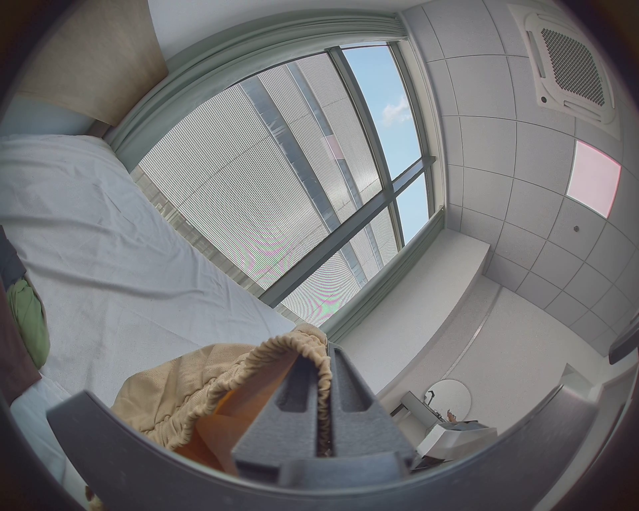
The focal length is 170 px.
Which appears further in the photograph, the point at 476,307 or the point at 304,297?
the point at 476,307

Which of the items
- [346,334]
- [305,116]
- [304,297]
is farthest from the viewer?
[346,334]

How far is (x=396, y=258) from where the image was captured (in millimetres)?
2042

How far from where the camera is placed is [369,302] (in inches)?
78.83

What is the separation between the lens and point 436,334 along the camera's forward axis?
1747mm

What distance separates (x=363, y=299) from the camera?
1.922 meters

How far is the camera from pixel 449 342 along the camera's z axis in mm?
2039

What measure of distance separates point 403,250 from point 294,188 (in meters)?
1.575

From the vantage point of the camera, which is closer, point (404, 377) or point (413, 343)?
point (413, 343)

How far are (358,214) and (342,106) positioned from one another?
3.224ft

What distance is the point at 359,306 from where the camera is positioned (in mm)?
1927

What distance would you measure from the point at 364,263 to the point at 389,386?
1.462 metres

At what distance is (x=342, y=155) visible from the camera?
52.44 inches

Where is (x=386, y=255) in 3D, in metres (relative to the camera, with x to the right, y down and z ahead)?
(0.853, -0.014, 2.110)

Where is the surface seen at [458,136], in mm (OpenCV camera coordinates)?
(1566, -1354, 1362)

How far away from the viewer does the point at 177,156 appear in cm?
72.7

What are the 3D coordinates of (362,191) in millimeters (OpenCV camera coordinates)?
(418, -635, 1609)

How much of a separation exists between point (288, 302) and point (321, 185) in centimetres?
105.8

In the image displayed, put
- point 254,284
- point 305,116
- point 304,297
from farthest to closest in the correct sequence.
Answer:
point 304,297 > point 254,284 > point 305,116

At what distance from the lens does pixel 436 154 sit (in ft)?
5.951

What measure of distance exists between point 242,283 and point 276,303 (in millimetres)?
328

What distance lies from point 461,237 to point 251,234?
9.691 feet

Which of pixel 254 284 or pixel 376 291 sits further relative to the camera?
pixel 376 291
